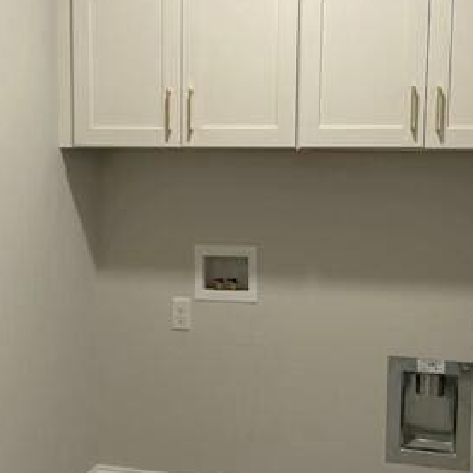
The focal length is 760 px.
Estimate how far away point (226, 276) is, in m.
3.133
